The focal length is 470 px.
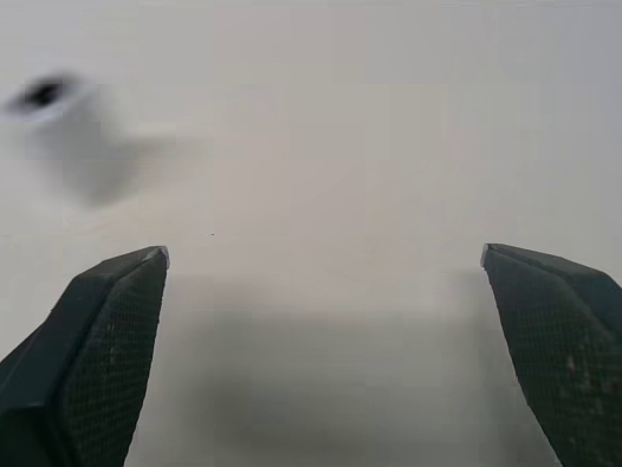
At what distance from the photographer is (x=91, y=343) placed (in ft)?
0.206

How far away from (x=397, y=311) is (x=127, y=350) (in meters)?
0.055

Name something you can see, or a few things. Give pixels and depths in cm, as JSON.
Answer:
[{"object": "white coupler", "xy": [54, 108], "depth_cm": 10.8}]

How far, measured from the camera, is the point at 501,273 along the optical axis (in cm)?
9.7

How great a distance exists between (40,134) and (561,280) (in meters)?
0.118

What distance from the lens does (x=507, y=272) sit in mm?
94

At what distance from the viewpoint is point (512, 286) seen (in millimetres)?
92

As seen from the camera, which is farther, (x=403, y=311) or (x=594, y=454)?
(x=403, y=311)

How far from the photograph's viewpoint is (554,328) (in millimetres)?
77

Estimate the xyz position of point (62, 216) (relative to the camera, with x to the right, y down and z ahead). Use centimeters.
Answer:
(-6.5, -0.4, 11.9)

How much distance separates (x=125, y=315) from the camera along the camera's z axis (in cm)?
7.5

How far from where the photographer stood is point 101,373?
2.58 inches

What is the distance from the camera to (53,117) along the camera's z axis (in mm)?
109

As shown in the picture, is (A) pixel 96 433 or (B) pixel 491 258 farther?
(B) pixel 491 258

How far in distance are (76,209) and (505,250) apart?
0.344 ft

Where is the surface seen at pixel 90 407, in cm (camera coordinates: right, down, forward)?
(-3.0, 2.4, 6.3)

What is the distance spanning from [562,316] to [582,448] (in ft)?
0.063

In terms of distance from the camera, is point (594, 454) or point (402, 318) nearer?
point (594, 454)
